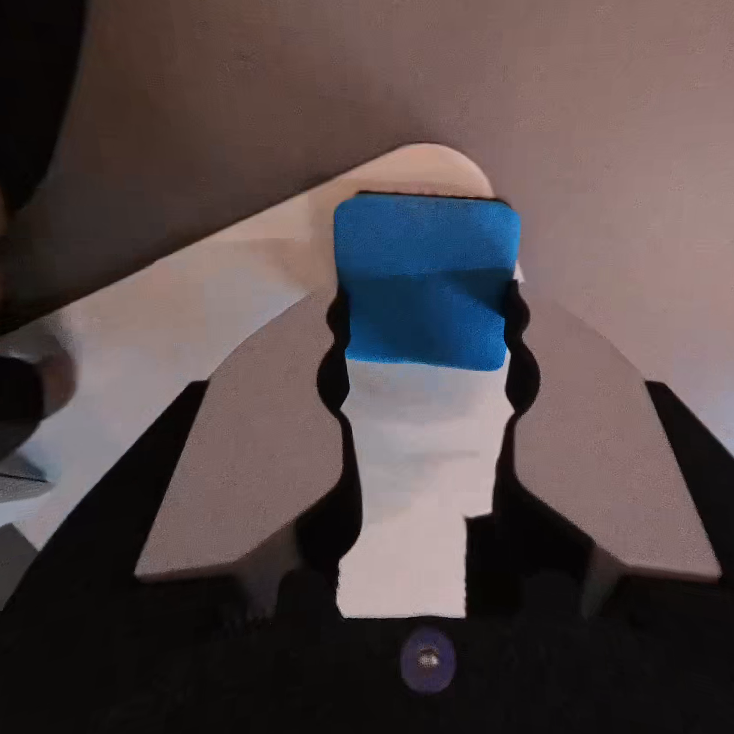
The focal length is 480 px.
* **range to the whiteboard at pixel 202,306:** 17.1 centimeters.
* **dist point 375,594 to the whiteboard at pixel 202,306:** 14.3 centimeters.
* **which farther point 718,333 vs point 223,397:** Point 718,333.
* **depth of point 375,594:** 22.2 centimeters.
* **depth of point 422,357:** 14.2 centimeters.
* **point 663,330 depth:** 14.8 centimeters.
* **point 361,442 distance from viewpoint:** 18.6 centimeters.
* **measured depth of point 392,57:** 12.6 centimeters.
